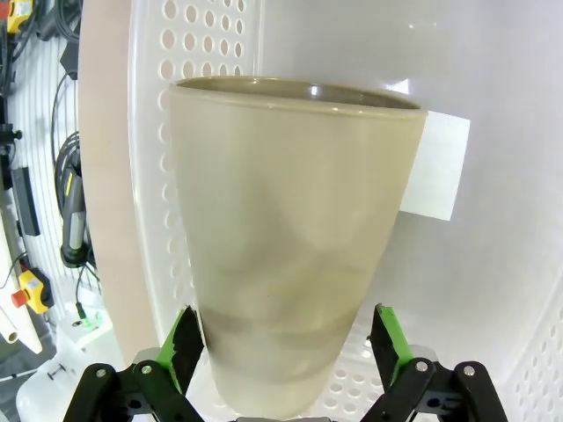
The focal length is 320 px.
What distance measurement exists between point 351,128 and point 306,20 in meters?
0.113

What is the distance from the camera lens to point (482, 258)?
14.6 centimetres

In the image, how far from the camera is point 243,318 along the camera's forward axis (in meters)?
0.095

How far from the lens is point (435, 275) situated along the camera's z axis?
0.158 m

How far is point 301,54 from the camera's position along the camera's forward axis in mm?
148

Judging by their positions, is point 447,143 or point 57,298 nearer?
point 447,143

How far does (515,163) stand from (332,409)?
0.674 ft

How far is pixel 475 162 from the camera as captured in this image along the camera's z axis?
13.4cm

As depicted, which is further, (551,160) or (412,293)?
(412,293)

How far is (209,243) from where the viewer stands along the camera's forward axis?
3.36 inches

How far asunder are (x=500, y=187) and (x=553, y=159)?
3.5cm

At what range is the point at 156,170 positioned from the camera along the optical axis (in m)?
0.108

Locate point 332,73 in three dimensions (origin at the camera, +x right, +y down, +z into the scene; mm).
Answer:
(24, -74, 146)

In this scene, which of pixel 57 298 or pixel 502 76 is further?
pixel 57 298

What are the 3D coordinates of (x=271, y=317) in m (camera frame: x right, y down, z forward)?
(-0.004, 0.029, 0.094)

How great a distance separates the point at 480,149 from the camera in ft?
0.432

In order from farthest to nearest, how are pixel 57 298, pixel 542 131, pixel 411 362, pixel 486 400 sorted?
pixel 57 298 → pixel 542 131 → pixel 411 362 → pixel 486 400

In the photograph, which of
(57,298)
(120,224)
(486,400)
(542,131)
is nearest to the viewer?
(486,400)

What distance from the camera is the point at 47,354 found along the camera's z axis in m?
0.691

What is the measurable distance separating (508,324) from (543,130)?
11.1 centimetres

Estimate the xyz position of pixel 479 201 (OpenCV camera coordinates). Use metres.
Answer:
(0.098, -0.010, 0.139)

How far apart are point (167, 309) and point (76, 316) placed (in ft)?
1.755

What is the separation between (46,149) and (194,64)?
0.539 meters
